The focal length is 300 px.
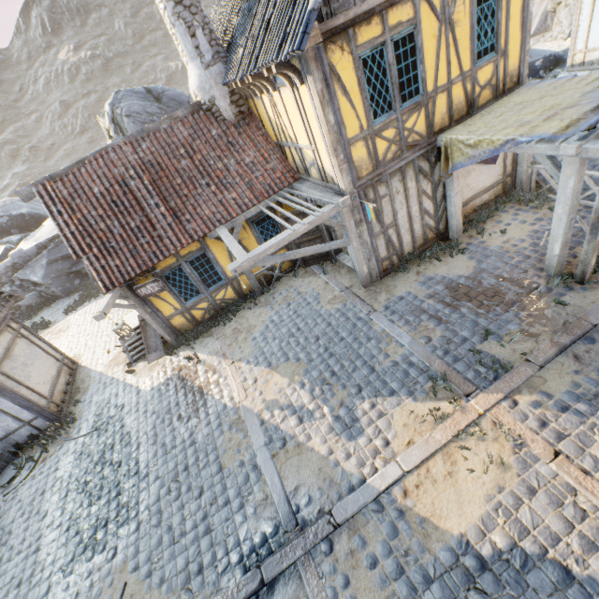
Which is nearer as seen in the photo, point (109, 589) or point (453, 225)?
point (109, 589)

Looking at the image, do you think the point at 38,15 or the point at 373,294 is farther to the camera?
the point at 38,15

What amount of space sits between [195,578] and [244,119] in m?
11.4

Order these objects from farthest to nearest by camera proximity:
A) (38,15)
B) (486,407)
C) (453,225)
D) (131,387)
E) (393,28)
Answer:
(38,15)
(131,387)
(453,225)
(393,28)
(486,407)

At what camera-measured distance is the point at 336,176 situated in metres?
7.14

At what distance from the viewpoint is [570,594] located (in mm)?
3646

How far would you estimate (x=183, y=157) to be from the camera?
923 centimetres

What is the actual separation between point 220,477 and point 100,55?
308 feet

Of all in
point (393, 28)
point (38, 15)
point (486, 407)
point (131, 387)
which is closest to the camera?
point (486, 407)

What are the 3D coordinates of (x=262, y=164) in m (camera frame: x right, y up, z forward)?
(-1.15, 4.21, 9.31)

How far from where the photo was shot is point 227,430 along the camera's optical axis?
7160 mm

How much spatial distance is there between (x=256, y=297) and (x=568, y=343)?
840 centimetres

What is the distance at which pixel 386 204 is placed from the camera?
25.8 ft

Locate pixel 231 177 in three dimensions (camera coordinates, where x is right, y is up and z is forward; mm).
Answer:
(-2083, 3750, 9195)

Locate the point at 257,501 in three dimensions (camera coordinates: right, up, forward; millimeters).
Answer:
(-801, -3880, 5762)

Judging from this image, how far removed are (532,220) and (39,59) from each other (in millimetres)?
109460

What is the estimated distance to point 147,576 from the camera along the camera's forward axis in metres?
5.53

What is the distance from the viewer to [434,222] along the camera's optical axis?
8914mm

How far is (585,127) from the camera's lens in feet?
17.0

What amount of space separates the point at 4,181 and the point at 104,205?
5741 centimetres

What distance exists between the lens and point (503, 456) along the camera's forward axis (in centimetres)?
486

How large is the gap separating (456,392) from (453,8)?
786 centimetres

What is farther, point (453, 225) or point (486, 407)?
point (453, 225)
